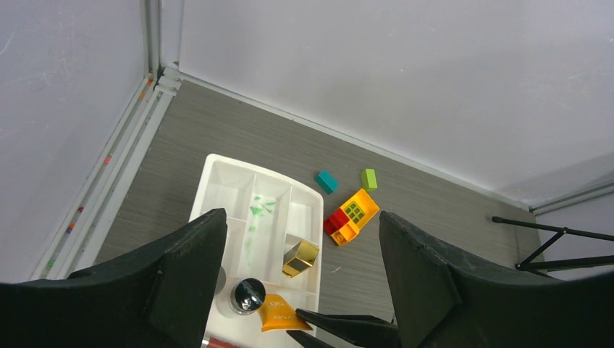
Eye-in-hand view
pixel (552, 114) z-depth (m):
0.684
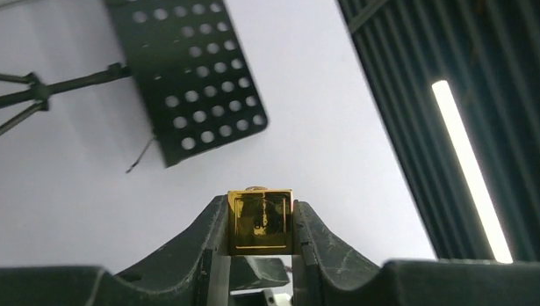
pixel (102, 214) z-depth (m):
0.739
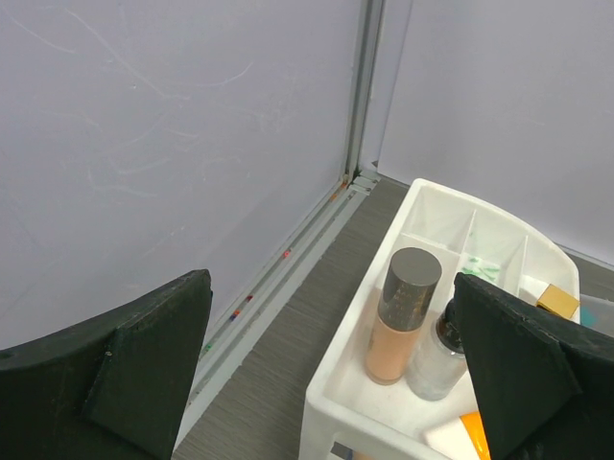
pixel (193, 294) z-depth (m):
0.134
